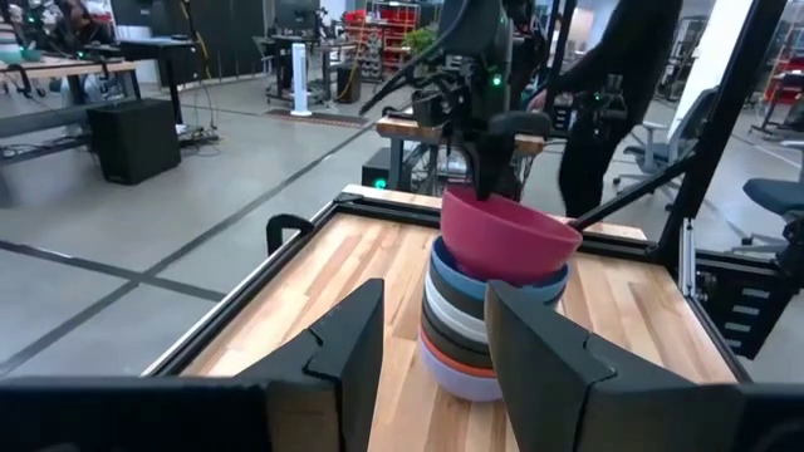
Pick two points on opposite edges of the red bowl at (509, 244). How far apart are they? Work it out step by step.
Physical span: about 12.5 cm
Edges: (441, 221), (564, 262)
Span in the image = sqrt((564 - 441)^2 + (262 - 221)^2) = 130 px
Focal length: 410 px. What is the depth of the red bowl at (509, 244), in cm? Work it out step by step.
Depth = focal length * physical span / span in the image = 410 * 12.5 / 130 = 39.4 cm
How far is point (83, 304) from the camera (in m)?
1.942
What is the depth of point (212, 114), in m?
5.105
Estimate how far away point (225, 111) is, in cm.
558.4
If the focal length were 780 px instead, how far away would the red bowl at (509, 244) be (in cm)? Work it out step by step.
Depth = focal length * physical span / span in the image = 780 * 12.5 / 130 = 75.0 cm
